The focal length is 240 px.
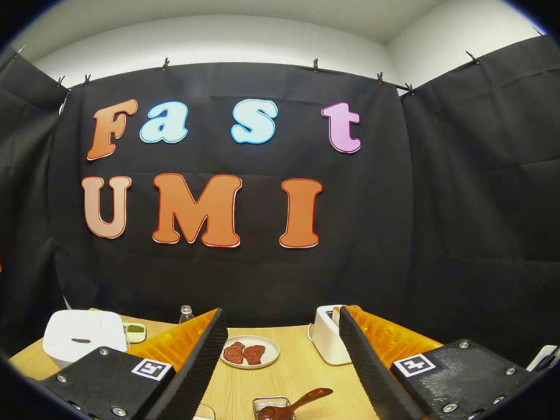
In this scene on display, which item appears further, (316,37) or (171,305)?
(316,37)

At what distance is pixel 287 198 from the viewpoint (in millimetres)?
887

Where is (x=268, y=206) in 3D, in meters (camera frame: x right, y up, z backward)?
(-0.044, 0.017, -0.877)

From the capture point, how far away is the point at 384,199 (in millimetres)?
938

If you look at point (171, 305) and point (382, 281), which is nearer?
point (171, 305)

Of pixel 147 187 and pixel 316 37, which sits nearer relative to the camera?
pixel 147 187

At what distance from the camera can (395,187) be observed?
94.7cm

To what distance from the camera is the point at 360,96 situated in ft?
3.131

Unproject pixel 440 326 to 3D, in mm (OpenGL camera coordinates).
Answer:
(663, -545, -661)

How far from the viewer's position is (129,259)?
0.805 metres

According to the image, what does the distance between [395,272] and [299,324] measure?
0.510m

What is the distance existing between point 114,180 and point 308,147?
0.845m

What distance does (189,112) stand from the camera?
2.775ft

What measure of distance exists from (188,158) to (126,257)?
0.547m

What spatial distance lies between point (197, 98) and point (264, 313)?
1088 mm

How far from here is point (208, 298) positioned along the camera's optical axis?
2.764 feet

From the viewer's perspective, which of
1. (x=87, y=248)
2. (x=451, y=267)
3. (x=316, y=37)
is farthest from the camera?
(x=316, y=37)

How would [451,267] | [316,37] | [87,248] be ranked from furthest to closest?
[316,37], [87,248], [451,267]

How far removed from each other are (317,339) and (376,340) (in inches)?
26.25

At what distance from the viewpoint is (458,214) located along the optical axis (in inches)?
28.09

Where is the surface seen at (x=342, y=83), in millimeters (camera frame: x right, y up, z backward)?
(309, 708, -944)

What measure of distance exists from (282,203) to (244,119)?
42.5 cm

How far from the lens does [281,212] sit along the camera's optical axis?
883 mm
